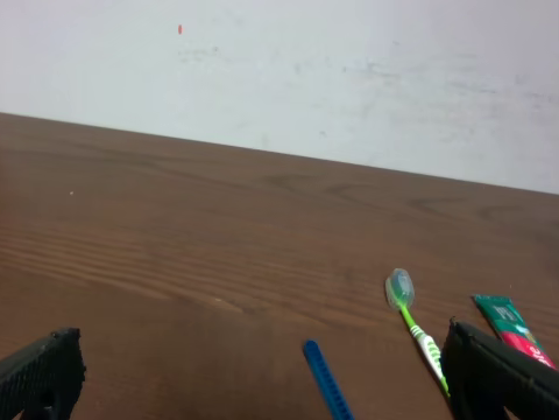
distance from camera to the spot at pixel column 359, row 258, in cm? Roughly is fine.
41
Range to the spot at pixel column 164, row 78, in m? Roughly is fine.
0.58
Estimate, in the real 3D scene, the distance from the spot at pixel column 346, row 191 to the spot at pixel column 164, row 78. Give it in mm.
326
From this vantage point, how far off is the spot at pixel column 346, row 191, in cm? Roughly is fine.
54
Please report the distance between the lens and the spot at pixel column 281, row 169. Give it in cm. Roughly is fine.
57
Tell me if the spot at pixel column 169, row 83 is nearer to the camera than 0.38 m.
No
